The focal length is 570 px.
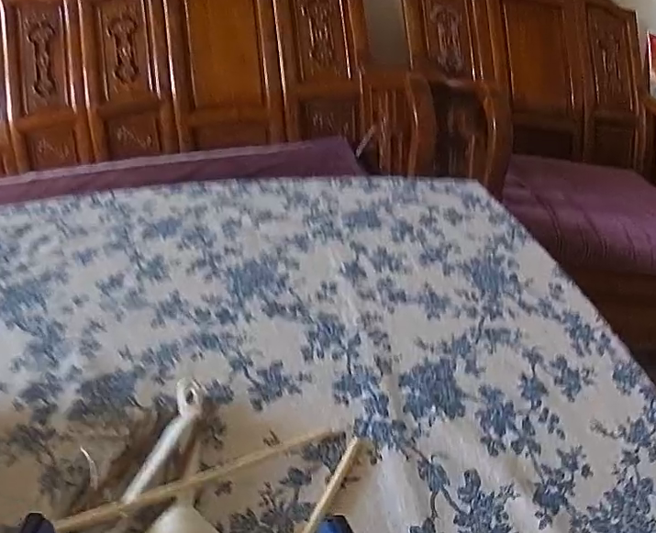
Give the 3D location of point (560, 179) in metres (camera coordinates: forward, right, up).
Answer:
(1.180, 0.521, 0.211)

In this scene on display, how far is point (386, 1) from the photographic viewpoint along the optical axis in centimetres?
137.3

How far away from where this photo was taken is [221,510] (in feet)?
0.931

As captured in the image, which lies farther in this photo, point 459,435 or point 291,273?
point 291,273

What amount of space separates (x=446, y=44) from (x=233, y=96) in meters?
0.561

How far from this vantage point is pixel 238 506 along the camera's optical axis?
288mm

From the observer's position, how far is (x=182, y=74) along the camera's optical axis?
133.2 cm

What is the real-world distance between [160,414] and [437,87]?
2.591 feet

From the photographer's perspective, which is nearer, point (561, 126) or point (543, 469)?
point (543, 469)

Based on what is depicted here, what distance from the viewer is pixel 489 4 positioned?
1338 millimetres

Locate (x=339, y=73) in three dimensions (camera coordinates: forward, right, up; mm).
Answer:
(1365, 47, 482)

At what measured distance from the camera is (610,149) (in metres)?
1.422

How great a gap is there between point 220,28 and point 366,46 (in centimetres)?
35.7

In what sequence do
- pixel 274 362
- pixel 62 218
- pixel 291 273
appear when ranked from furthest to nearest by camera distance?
pixel 62 218, pixel 291 273, pixel 274 362

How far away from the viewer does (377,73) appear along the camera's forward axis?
1116mm

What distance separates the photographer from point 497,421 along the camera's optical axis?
360 mm

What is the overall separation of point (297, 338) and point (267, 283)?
0.308ft

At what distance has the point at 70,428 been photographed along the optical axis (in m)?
0.332

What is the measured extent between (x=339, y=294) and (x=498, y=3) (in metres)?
1.207

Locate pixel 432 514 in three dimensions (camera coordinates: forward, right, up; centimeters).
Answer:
(28.9, 6.3, -13.2)

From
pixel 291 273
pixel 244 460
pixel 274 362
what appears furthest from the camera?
pixel 291 273

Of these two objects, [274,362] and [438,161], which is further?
[438,161]

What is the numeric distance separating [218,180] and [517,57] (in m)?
0.860
